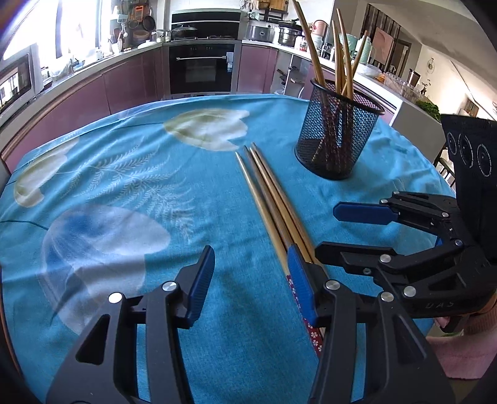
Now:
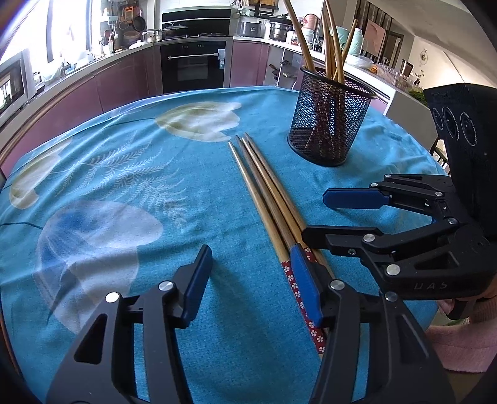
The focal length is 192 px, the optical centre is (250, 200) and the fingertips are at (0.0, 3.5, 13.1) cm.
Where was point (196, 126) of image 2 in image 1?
[204, 134]
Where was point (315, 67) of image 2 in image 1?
[325, 79]
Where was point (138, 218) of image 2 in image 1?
[145, 226]
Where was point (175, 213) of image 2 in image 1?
[182, 223]
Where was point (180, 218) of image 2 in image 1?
[187, 228]
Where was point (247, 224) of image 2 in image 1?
[252, 237]
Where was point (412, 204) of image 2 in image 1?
[419, 222]
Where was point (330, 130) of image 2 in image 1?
[337, 145]
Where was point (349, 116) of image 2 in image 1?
[356, 131]
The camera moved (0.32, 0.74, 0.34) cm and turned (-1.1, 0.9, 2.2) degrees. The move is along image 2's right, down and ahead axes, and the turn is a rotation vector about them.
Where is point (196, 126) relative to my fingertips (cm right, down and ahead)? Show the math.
Same point in image 1: (204, 134)
Lens distortion: small
With the camera's turn undone = (204, 134) rotated by (1.1, -0.9, -2.2) degrees = (198, 131)
Shift in y = 131 - 126 = 5 px, too small to triangulate
Depth ≈ 23.3 cm
Right of the camera ≈ -7.1 cm
Down from the camera ≈ -9.8 cm
Offset = (right, down, depth) - fingertips = (-7.1, -9.8, 23.3) - (0.0, 3.5, 13.1) = (-7.1, -13.3, 10.2) cm
Is that point where the fingertips would close? no
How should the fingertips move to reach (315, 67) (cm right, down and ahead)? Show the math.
Same point in image 1: (325, 79)
Lens distortion: too large to triangulate
Depth ≈ 18.6 cm
Right of the camera ≈ 8.1 cm
Down from the camera ≈ -16.6 cm
Offset = (right, down, depth) - fingertips = (8.1, -16.6, 18.6) - (0.0, 3.5, 13.1) = (8.1, -20.1, 5.5) cm
Is that point where the fingertips would close? no
